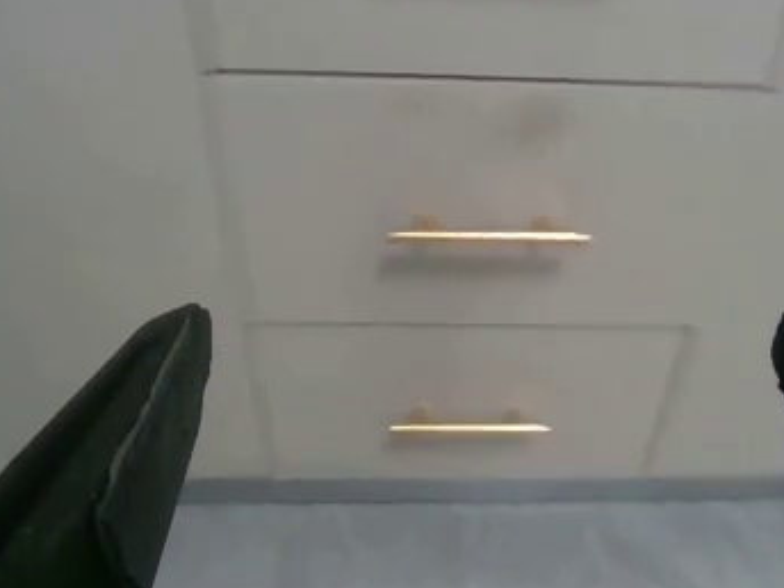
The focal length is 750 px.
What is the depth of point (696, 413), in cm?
78.4
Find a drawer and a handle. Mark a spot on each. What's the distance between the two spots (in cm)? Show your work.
Drawer: pixel (347, 374), depth ≈ 72.1 cm
Handle: pixel (545, 235), depth ≈ 60.5 cm
Difference in the image plane ≈ 20.9 cm
Depth difference = 72.1 - 60.5 = 11.6 cm
Total distance = √(difference in the image plane² + depth difference²) = √(20.9² + 11.6²) = 23.9 cm
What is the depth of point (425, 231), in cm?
61.2
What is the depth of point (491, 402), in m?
0.758
